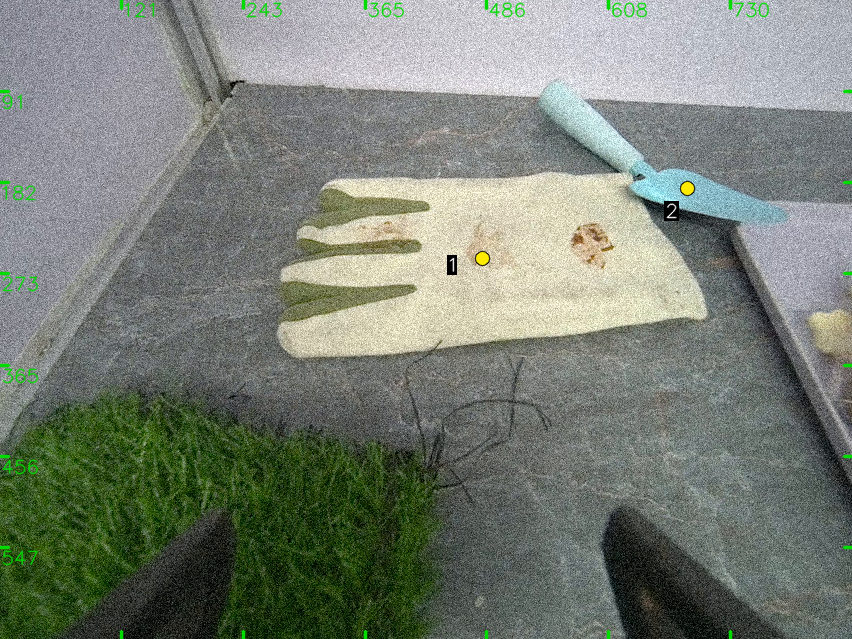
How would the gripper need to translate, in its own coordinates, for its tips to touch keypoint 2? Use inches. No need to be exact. right by 8, up by 2, forward by 9
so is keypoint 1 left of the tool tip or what nope
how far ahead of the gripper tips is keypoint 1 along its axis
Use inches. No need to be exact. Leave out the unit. 7
